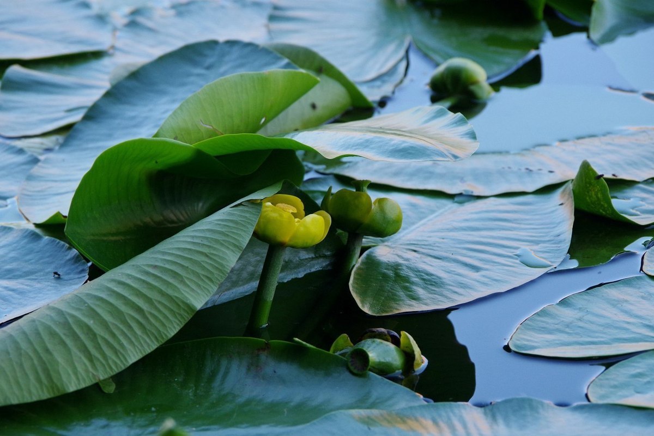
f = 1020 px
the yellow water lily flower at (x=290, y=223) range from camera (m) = 0.550
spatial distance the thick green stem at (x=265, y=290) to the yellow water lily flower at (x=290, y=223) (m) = 0.047
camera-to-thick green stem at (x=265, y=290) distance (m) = 0.574
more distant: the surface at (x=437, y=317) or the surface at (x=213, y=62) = surface at (x=213, y=62)
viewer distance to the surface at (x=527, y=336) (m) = 0.567
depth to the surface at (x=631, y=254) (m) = 0.651
